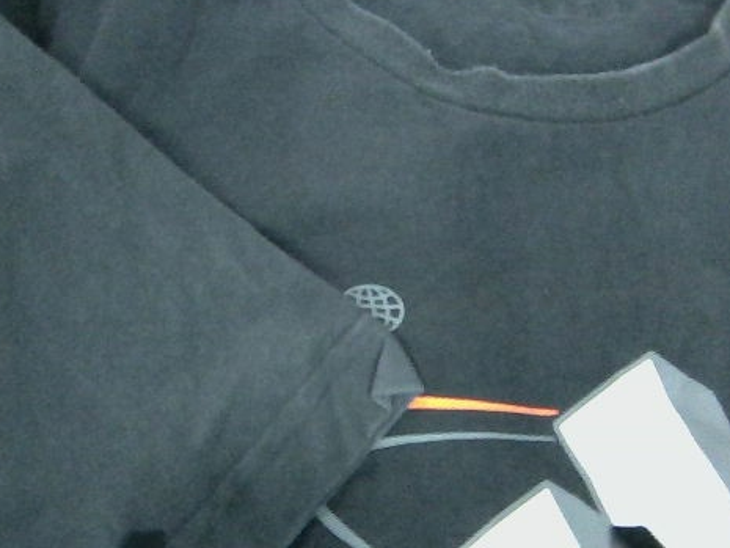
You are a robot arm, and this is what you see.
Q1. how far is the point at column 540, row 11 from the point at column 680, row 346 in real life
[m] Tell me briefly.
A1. Straight line: 0.115 m.

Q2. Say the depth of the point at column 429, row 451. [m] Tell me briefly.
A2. Estimated at 0.192 m.

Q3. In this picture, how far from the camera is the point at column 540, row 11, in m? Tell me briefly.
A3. 0.242 m.

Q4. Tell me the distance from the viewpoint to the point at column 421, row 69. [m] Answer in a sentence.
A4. It's roughly 0.225 m from the lens.

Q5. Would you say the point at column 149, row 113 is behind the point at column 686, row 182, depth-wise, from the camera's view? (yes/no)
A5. No

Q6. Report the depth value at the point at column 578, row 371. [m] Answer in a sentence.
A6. I'd say 0.207 m.

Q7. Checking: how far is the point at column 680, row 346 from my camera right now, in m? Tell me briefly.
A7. Roughly 0.216 m.

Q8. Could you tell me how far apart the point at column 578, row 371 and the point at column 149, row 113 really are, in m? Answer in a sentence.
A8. That's roughly 0.140 m.

